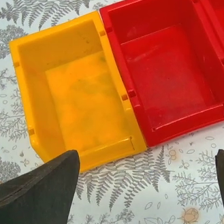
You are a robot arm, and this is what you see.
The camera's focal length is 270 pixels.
the yellow bin @ (75, 90) major axis length (centimetres) = 18.3
true width of the yellow bin @ (75, 90) (centimetres) = 11.9
